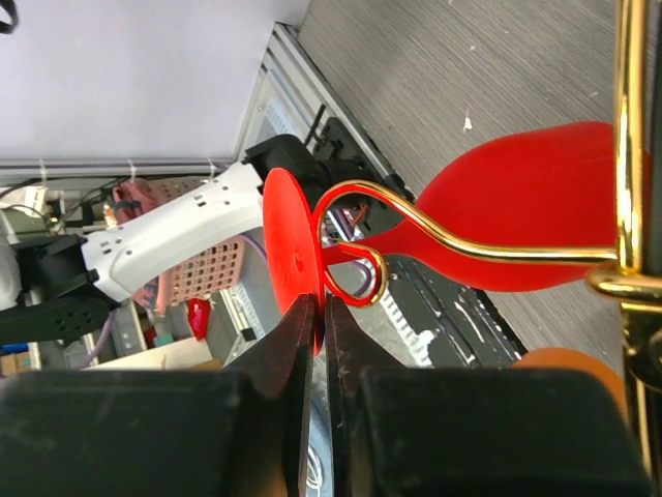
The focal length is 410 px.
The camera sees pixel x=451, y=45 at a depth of 40.1 cm.
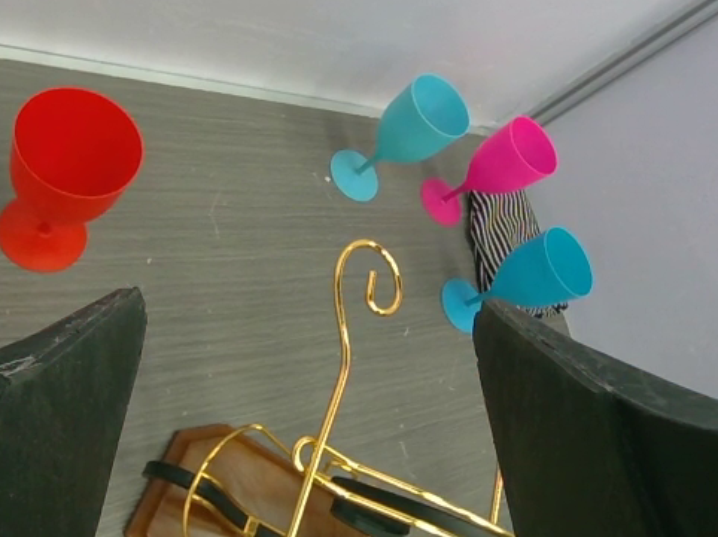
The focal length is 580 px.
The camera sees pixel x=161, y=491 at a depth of 47.5 cm.
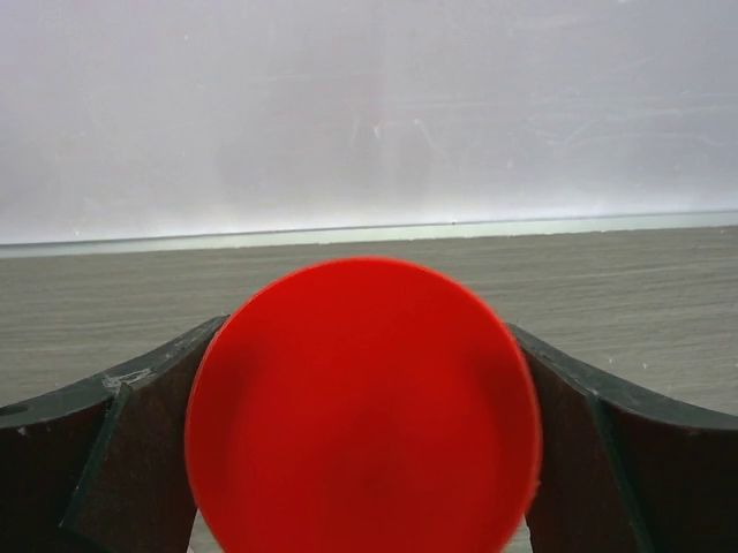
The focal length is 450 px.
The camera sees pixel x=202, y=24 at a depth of 23.8 cm.
